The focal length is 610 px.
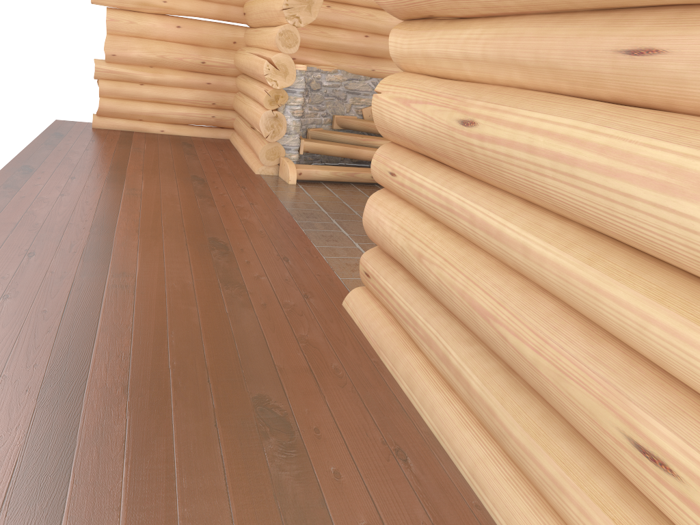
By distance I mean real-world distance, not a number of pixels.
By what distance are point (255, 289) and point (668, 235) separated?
10.3 feet

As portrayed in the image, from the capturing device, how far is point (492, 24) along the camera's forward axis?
9.57 ft

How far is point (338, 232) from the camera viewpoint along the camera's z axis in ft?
20.1

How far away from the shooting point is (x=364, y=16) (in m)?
9.22

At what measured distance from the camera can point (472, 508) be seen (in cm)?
247

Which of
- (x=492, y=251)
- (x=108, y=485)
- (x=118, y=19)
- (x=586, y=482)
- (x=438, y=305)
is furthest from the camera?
(x=118, y=19)

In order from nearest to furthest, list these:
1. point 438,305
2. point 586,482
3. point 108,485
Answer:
point 586,482
point 108,485
point 438,305

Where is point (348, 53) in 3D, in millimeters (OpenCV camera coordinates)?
(-27, -3270, 9492)

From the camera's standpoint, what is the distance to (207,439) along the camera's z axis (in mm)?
2684

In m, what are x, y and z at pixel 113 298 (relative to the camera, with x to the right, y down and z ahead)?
(-1.55, 0.23, 3.97)

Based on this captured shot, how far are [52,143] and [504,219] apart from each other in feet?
26.1

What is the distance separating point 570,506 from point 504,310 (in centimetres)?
77

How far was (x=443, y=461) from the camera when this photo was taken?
9.02 feet

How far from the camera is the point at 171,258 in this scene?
480 cm

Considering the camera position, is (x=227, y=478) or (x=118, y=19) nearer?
(x=227, y=478)

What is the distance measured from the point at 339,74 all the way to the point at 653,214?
828 centimetres

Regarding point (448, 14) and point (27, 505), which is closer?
point (27, 505)

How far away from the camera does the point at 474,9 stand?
3040mm

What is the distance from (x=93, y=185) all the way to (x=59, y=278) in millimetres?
2828

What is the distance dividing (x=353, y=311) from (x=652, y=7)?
2.61 m

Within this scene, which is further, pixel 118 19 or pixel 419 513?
pixel 118 19

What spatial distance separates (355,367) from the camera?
3481 millimetres

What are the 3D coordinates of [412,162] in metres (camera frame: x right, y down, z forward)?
(0.37, -0.59, 3.56)
